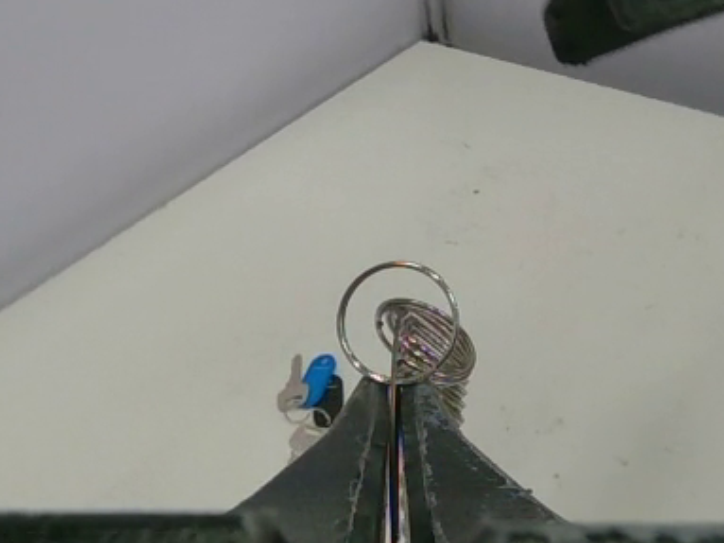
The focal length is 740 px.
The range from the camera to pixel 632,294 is 0.549 metres.
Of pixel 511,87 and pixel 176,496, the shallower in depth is pixel 176,496.
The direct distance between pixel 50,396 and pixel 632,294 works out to 0.456 metres.
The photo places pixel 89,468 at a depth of 0.525 metres.
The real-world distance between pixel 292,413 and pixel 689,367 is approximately 0.276 metres.
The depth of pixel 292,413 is 0.525 metres.
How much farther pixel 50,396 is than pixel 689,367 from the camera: 0.097 metres.
